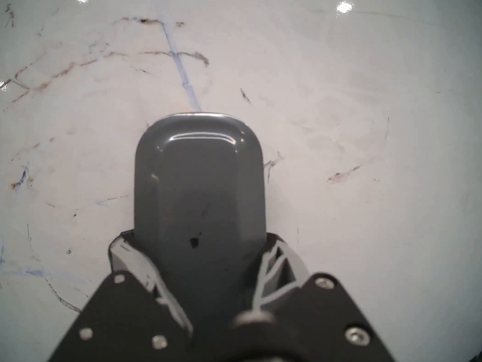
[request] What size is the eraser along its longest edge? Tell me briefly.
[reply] I'd put the eraser at 9.2 cm.
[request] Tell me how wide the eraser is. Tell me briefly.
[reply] Somewhere near 5.8 cm.
